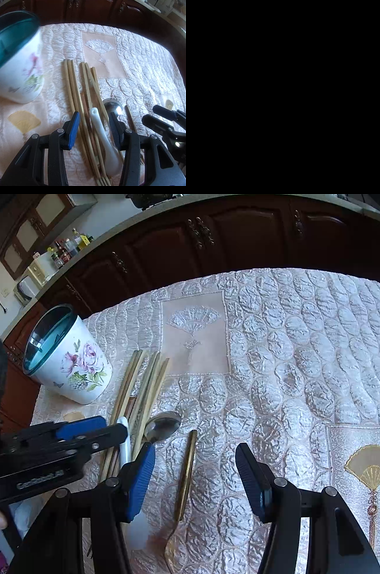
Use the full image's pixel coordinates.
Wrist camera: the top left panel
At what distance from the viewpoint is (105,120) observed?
15.4 centimetres

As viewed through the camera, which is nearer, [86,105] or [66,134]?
[66,134]

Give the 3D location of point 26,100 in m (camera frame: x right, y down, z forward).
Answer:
(-0.117, 0.012, 0.124)

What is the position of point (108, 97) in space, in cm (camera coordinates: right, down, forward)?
(3.1, 0.8, 17.6)

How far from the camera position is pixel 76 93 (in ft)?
0.528

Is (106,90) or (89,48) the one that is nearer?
(106,90)

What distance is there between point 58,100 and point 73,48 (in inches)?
5.02

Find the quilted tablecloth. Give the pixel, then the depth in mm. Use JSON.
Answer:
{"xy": [145, 68], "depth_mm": 241}

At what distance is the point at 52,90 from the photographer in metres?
0.156

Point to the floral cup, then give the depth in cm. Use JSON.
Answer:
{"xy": [22, 71], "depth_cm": 7.1}

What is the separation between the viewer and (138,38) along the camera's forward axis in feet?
0.783

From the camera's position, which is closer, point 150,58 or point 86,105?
point 86,105

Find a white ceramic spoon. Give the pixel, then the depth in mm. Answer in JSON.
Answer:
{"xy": [103, 141], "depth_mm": 128}

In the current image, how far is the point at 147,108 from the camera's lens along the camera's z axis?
0.606 feet

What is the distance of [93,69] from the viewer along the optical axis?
0.189m

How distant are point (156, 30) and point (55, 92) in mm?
1008

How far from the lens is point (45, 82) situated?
0.160 m

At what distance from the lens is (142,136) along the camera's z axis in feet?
0.230

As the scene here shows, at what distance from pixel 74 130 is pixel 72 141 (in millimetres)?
15

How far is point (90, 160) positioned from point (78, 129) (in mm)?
60
